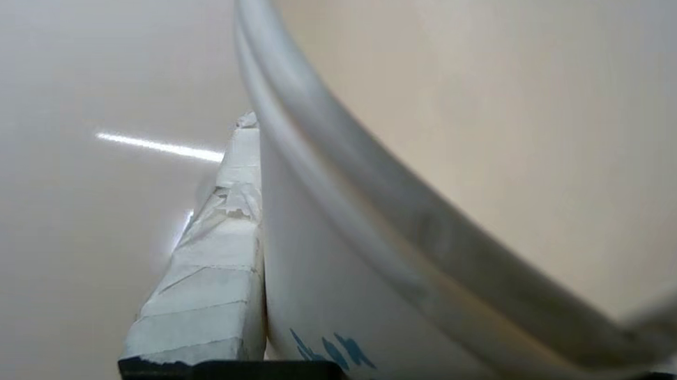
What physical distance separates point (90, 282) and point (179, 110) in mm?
97

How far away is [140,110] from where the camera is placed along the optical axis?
0.24 meters

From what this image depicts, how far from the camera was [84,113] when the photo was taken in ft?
0.81

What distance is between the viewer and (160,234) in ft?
0.72

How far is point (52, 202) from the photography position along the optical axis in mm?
237

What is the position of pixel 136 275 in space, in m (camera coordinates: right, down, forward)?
(-0.097, 0.041, 0.218)

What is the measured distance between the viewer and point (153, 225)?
0.730 ft

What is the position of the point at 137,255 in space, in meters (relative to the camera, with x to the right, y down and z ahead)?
(-0.098, 0.032, 0.220)

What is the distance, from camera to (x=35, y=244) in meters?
0.23

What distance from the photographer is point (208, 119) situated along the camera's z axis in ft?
0.76

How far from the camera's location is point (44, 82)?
10.17 inches

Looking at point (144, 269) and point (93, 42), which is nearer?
point (144, 269)

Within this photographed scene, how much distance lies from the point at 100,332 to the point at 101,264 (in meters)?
0.03

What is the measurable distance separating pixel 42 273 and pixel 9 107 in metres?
0.11

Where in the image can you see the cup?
[474, 128]

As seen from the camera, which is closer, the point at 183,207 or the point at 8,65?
the point at 183,207

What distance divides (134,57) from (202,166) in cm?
8.3
